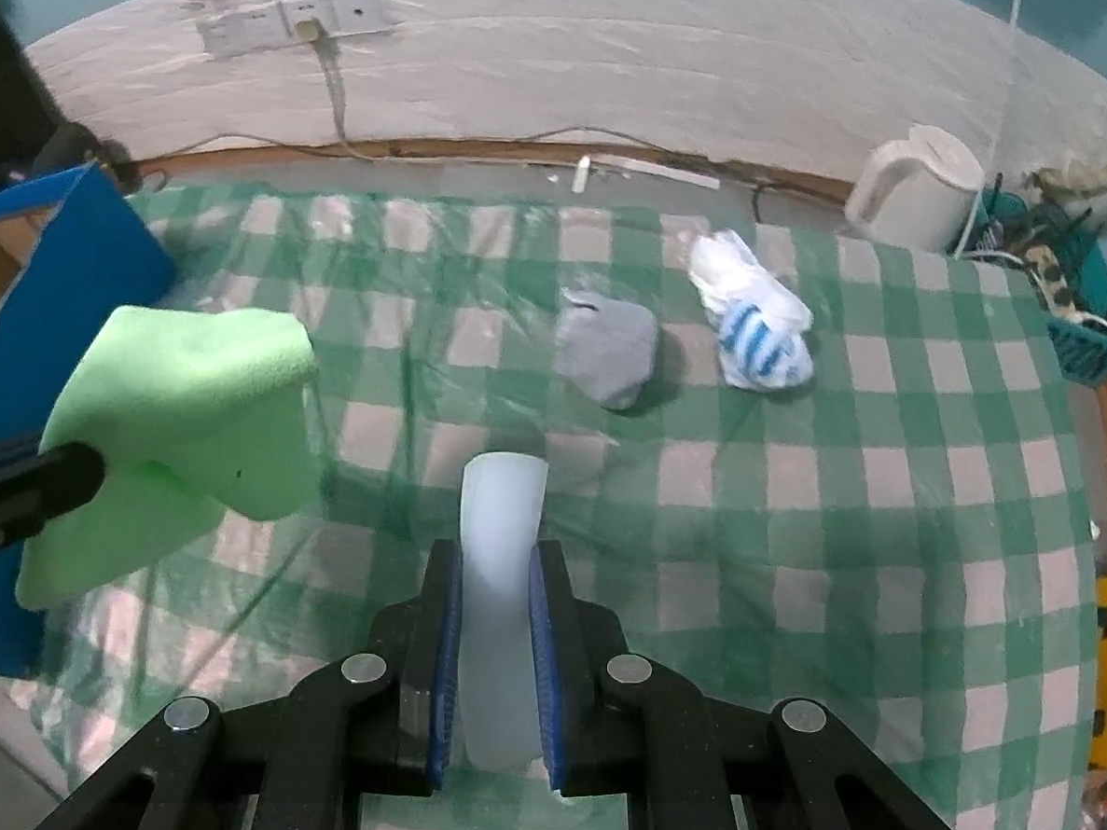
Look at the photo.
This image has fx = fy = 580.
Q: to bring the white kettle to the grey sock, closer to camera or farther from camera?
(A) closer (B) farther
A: A
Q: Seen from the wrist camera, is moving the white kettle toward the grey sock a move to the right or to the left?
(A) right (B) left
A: B
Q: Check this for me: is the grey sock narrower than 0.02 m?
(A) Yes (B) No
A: B
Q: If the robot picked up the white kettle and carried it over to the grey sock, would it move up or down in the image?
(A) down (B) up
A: A
